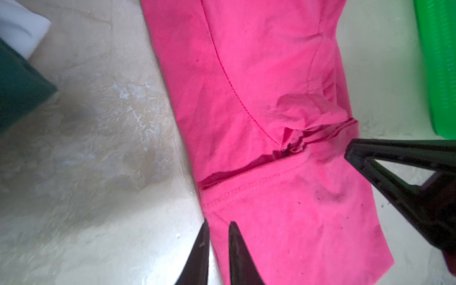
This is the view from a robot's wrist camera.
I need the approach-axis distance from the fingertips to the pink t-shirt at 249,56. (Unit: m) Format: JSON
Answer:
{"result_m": 0.102}
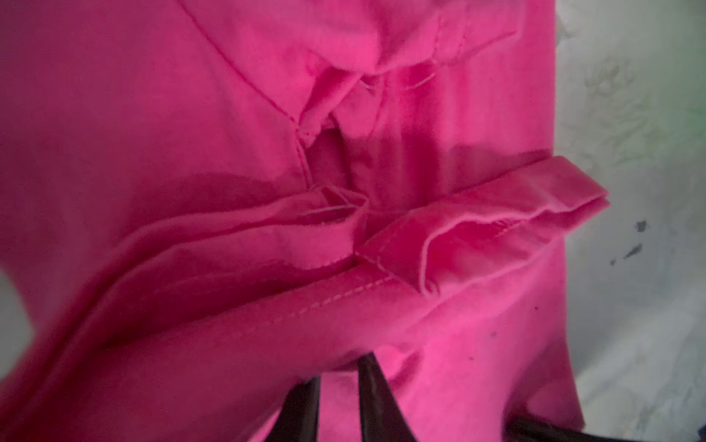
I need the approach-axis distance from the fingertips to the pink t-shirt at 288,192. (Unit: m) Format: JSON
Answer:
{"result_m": 0.015}
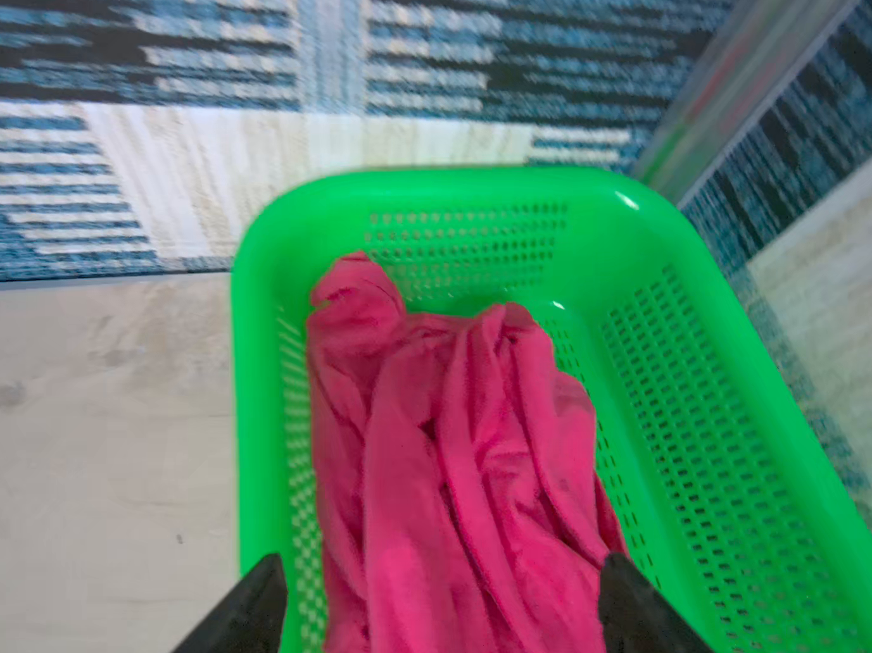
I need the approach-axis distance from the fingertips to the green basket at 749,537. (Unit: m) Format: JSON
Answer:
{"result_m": 0.100}
